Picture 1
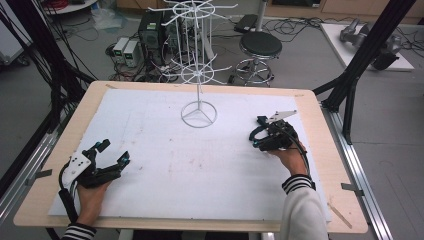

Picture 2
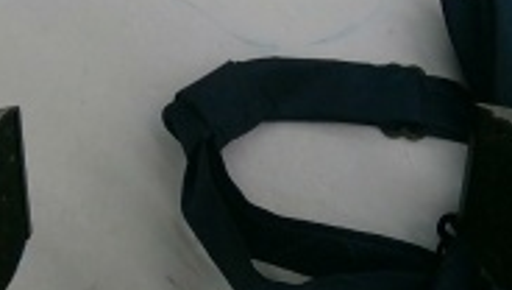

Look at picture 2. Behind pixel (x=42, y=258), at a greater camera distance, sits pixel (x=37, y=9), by 26 millimeters.
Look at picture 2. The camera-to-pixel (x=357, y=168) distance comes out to 171 millimeters.
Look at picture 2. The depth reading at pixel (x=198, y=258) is 152 millimeters.
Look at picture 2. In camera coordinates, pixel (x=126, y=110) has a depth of 163 millimeters.
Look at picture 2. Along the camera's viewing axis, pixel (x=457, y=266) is 145 millimeters out.
